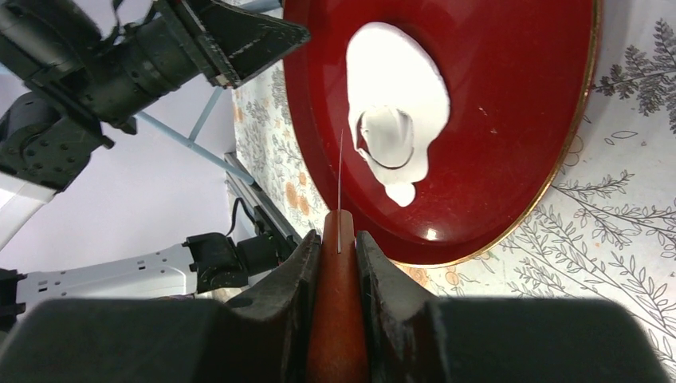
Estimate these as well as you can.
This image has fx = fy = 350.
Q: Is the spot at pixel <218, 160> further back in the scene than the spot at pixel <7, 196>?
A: yep
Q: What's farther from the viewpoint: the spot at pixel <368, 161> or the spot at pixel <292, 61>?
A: The spot at pixel <292, 61>, I'd say.
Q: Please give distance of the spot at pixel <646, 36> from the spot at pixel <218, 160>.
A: That's roughly 22.5 in.
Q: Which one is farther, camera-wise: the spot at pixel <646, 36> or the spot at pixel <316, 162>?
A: Probably the spot at pixel <316, 162>.
